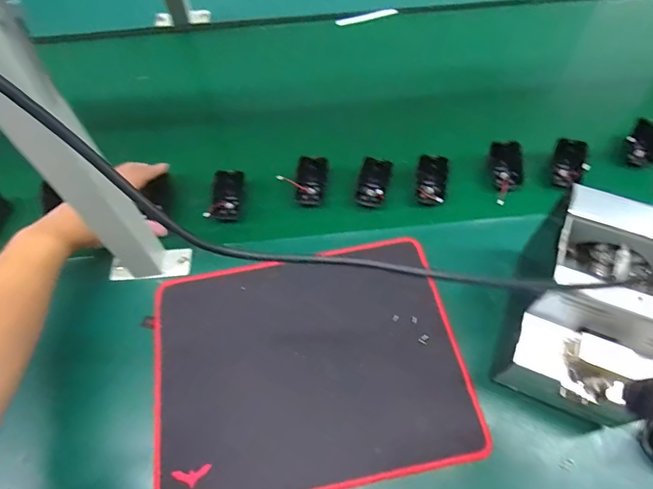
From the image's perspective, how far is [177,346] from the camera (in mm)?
502

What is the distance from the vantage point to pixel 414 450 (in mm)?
476

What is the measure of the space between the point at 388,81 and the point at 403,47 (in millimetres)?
69

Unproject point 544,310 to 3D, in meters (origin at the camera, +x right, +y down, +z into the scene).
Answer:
(0.213, 0.065, 0.420)

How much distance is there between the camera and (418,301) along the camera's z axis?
1.683 ft

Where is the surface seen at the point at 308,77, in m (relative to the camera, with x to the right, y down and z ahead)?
(-0.036, -0.329, 0.845)

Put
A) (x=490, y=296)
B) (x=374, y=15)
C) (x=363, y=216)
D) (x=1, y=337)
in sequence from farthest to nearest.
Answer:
1. (x=374, y=15)
2. (x=363, y=216)
3. (x=490, y=296)
4. (x=1, y=337)

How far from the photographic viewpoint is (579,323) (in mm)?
415

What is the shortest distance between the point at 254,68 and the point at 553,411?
736 millimetres

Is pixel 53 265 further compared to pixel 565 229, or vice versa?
pixel 53 265

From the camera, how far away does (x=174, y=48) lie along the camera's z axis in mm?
786

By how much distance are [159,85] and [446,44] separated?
0.549 meters

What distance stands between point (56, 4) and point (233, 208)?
2.044 feet

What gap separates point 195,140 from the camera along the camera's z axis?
2.424ft

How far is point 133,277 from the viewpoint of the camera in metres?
0.549

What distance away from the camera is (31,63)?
0.308 metres

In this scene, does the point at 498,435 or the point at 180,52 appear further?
the point at 180,52

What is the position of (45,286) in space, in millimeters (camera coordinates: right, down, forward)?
(-289, 43, 441)

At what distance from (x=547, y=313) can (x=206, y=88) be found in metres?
0.682

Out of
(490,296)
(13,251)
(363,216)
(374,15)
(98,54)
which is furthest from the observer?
(374,15)

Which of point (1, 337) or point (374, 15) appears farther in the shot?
point (374, 15)

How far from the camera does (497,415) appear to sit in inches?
18.95

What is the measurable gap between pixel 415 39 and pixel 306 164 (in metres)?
0.425
